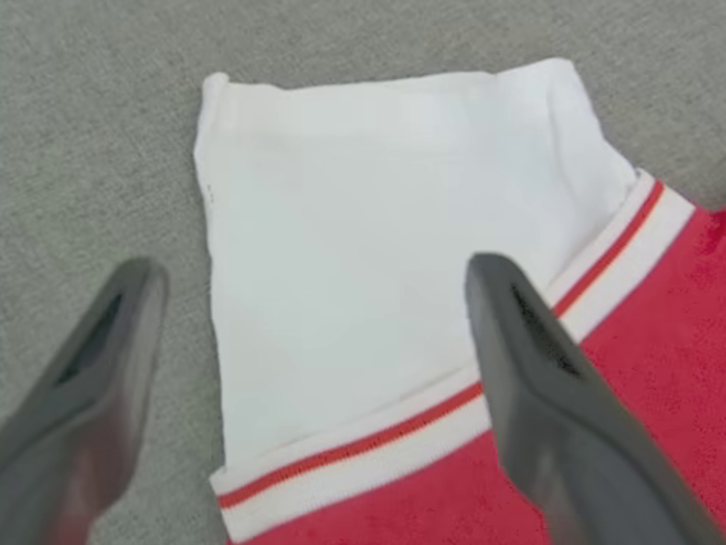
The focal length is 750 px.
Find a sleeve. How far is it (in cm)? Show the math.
Position in the image: (394, 217)
Opposite edges: (210, 278), (592, 240)
Size in pixels = sqrt((592 - 210)**2 + (278 - 240)**2) = 384 px
True size ~ 11.0 cm
Distance = focal length * true size / size in pixels = 750 * 11.0 / 384 = 21.5 cm
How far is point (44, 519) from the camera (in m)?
0.068
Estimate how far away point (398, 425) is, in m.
0.187
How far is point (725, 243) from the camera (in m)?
0.218
